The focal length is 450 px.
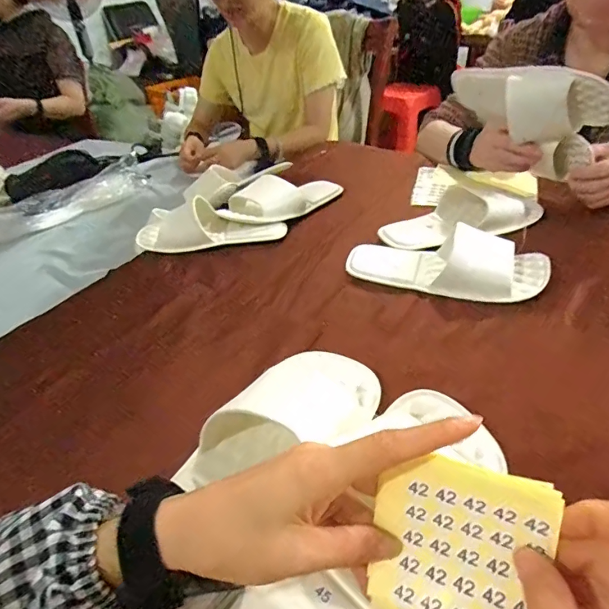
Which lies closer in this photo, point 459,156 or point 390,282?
point 390,282

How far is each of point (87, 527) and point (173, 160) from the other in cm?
119.7

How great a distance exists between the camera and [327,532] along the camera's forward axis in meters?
0.230

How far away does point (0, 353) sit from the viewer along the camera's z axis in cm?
54.0

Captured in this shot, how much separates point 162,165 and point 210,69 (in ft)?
0.993

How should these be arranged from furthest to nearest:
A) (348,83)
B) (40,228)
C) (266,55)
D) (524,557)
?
1. (348,83)
2. (266,55)
3. (40,228)
4. (524,557)

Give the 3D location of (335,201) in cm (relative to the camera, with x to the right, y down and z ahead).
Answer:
(5.2, -17.4, 75.6)

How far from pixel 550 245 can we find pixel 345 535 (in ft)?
1.695

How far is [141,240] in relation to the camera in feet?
2.236

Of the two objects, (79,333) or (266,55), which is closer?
(79,333)

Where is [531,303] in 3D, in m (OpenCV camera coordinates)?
(0.258, -0.001, 0.510)

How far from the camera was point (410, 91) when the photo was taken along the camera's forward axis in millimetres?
2492

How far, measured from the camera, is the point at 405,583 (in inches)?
9.37

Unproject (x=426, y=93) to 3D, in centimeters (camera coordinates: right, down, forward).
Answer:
(65.3, -113.3, 241.2)

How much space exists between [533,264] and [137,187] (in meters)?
0.923

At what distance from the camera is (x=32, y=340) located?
55.6 centimetres

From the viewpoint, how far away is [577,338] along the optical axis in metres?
0.465

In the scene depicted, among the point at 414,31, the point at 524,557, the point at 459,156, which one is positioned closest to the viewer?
the point at 524,557

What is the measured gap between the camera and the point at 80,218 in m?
0.994

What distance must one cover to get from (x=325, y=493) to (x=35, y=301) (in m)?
0.820

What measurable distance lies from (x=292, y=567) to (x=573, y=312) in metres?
0.424

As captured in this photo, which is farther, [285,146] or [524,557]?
[285,146]

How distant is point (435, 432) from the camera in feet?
0.729
